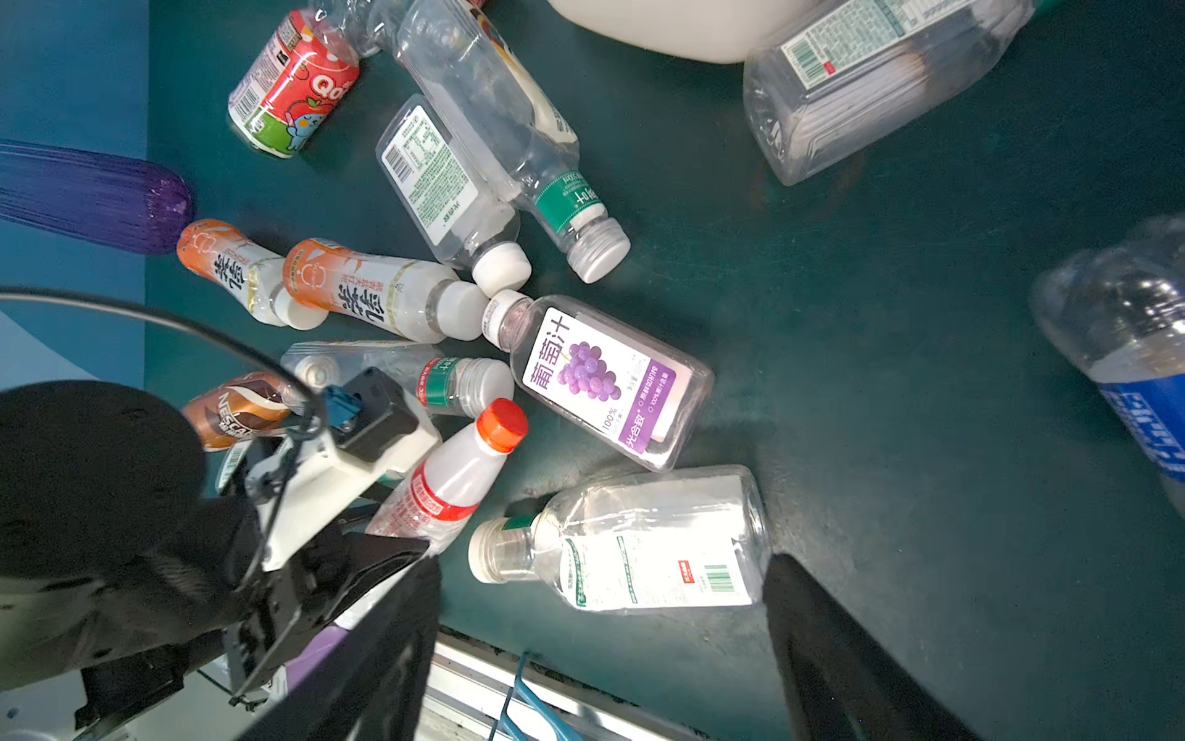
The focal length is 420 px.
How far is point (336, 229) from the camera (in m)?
0.413
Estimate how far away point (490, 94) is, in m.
0.260
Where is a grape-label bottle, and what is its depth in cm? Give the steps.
Pixel: (615, 379)
Endpoints: (485, 312), (693, 425)
Span in pixels = sqrt((693 - 485)**2 + (425 - 312)**2) = 237 px
True span ~ 15.4 cm
Distance from the camera = focal length * true span / span in pixels = 420 * 15.4 / 237 = 27.3 cm
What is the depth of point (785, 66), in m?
0.190
